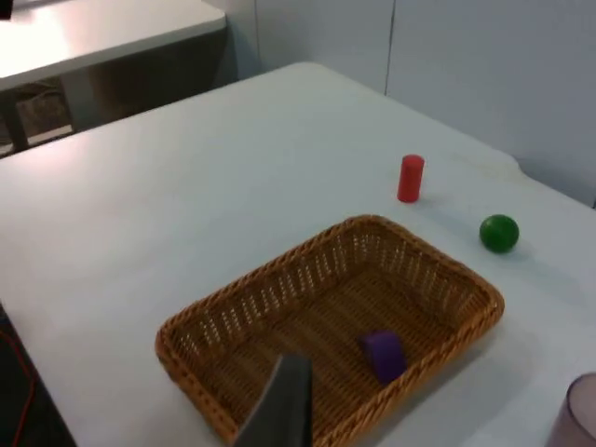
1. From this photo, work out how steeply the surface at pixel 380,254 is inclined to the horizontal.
74 degrees
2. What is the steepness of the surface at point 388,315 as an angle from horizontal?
1 degree
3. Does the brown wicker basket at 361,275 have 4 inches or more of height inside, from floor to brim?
nope
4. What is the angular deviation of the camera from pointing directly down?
52 degrees
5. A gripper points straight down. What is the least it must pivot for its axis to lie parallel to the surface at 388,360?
43 degrees
